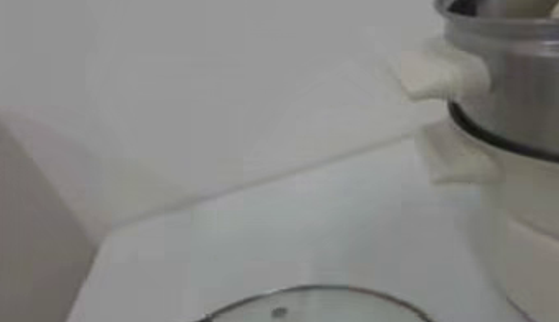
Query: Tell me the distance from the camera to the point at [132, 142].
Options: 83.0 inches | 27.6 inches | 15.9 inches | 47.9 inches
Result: 27.6 inches
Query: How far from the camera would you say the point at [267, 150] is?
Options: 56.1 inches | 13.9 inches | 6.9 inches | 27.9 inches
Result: 27.9 inches
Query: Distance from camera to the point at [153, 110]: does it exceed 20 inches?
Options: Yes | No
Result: Yes
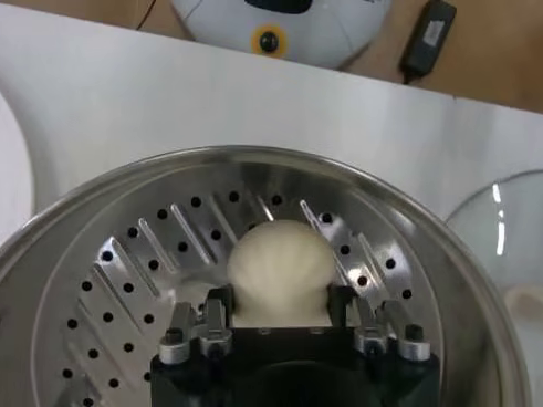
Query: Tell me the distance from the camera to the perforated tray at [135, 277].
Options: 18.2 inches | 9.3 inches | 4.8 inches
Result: 9.3 inches
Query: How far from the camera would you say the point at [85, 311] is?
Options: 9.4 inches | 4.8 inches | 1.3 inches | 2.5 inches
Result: 9.4 inches
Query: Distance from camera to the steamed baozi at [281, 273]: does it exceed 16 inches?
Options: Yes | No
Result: No
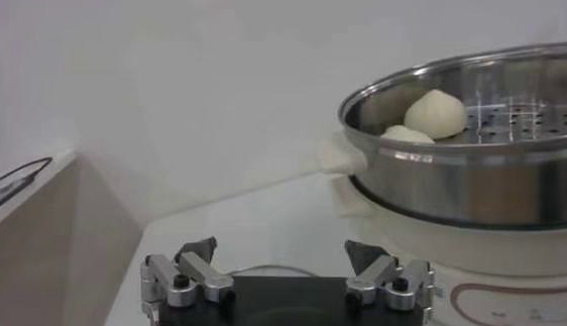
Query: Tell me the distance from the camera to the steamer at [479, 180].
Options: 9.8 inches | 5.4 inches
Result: 9.8 inches
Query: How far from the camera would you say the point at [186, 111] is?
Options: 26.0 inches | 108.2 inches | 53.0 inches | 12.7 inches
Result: 26.0 inches
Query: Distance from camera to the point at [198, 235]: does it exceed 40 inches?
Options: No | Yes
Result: No
